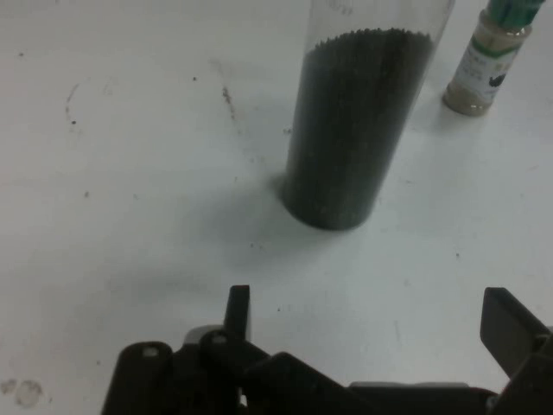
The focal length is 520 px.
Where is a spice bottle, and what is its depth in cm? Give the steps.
Location: (486, 55)
Edges: (469, 42), (513, 61)
Apparent span = sqrt((513 - 469)^2 + (61 - 42)^2) = 48 px
Physical span ≈ 3.5 cm
Depth = focal length * physical span / apparent span = 520 * 3.5 / 48 = 37.9 cm
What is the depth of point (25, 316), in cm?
28.1
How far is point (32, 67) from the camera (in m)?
0.412
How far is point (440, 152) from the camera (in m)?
0.398
